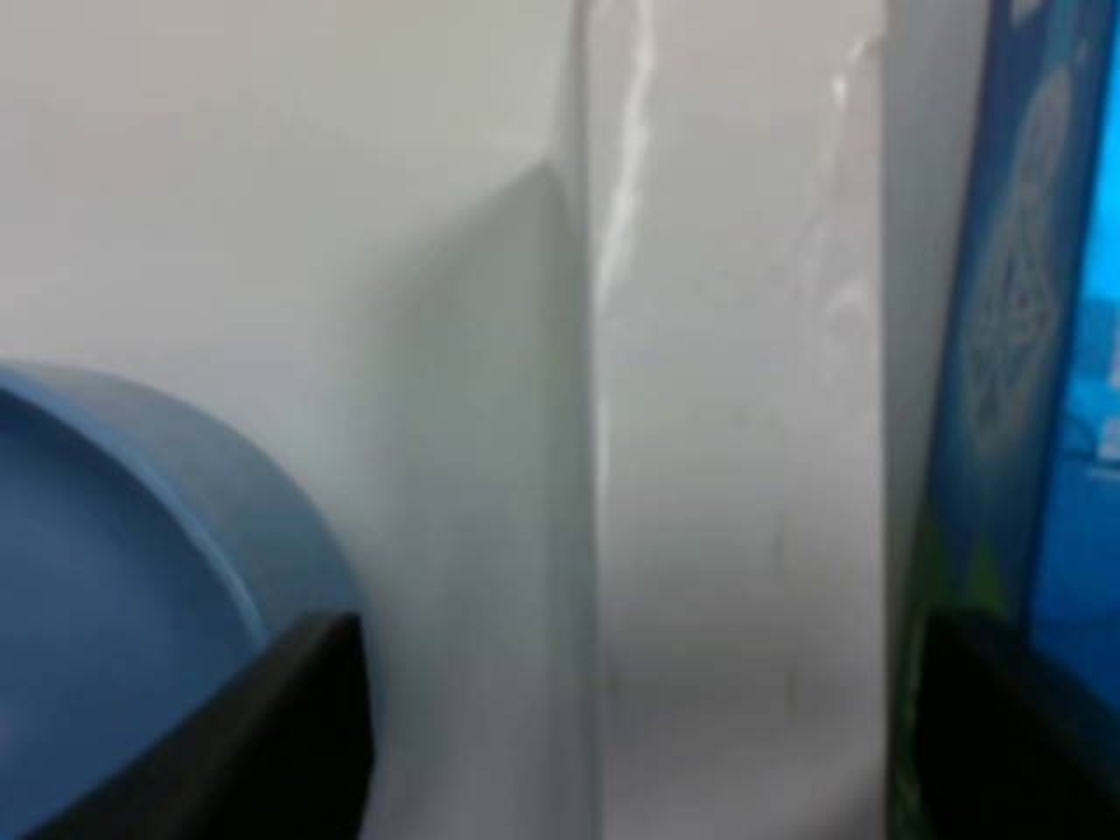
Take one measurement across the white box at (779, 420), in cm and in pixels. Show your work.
Physical size ≈ 2.5 cm
Edges: (595, 420), (881, 420)
Apparent size = 881 - 595 = 286 px
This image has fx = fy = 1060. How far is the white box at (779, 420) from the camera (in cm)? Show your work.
Distance = focal length · physical size / apparent size = 1060 · 2.5 / 286 = 9.3 cm
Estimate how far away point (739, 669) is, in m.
0.10
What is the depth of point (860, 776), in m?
0.10
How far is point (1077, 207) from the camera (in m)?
0.11
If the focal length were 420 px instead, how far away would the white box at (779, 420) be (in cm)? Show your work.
Distance = focal length · physical size / apparent size = 420 · 2.5 / 286 = 3.7 cm
